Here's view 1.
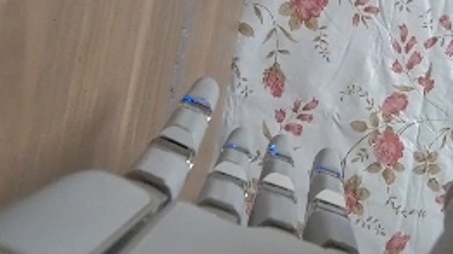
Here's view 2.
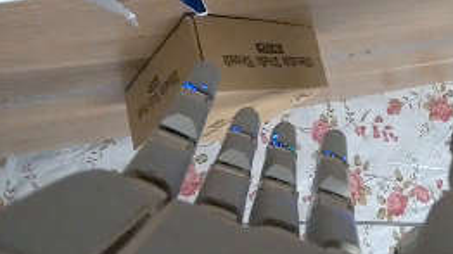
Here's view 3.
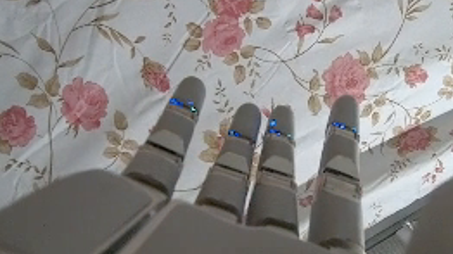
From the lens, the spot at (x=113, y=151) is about 58.8 cm away.
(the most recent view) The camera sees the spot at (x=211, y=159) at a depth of 59.9 cm.
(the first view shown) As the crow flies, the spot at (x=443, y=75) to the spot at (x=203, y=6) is 40.3 cm.
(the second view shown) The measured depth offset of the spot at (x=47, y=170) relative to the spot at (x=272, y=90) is 36.9 cm.
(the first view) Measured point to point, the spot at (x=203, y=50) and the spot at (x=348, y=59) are 27.5 cm apart.
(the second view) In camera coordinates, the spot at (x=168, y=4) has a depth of 32.4 cm.
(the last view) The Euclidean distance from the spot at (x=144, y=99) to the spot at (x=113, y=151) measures 8.2 cm.
